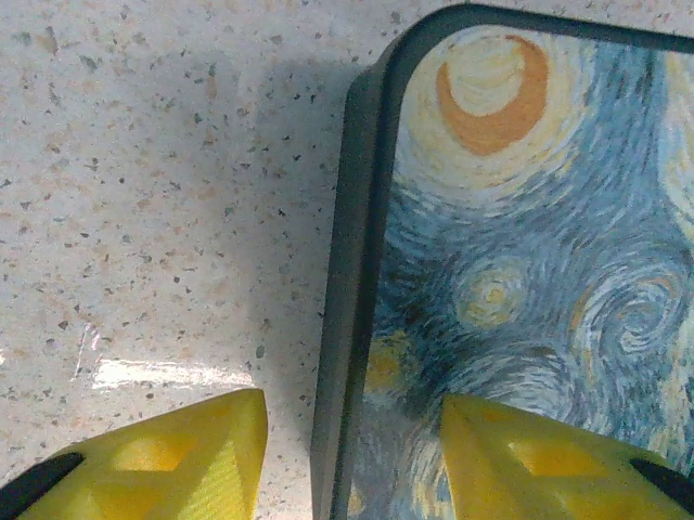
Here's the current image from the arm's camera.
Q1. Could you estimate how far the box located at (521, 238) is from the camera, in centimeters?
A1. 8.3 cm

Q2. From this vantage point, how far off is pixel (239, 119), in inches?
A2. 5.1 in

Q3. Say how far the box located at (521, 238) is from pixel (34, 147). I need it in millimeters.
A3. 127 mm

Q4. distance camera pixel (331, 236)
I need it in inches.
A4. 6.0 in

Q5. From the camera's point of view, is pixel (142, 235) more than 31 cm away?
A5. no

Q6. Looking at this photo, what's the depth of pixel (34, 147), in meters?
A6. 0.114 m

